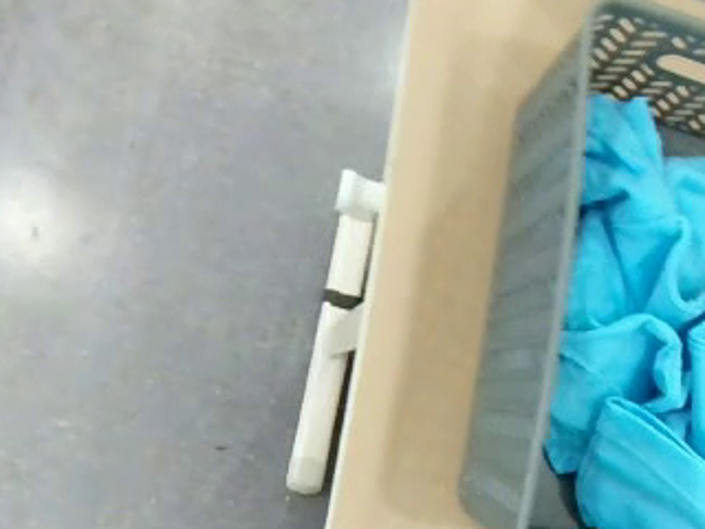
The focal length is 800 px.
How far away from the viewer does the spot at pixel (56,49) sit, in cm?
~132.9 cm.
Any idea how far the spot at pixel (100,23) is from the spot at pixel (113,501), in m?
~0.837 m.
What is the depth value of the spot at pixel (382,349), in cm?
~47.8 cm.
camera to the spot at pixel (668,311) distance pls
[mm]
~409 mm.
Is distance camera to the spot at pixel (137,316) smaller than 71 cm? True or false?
False.
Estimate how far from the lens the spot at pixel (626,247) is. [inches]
~16.7 in.
